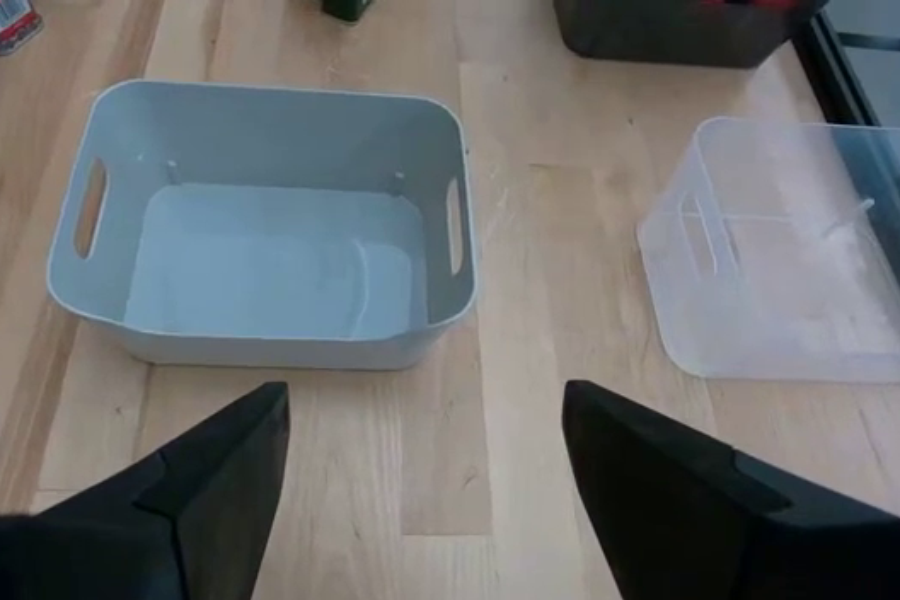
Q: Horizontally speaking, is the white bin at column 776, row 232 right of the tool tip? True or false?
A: True.
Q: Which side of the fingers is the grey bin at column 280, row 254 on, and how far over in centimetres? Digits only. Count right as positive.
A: -7
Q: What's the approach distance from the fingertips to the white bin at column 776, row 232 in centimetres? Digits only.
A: 29
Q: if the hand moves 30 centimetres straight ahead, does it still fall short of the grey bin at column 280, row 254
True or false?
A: False.
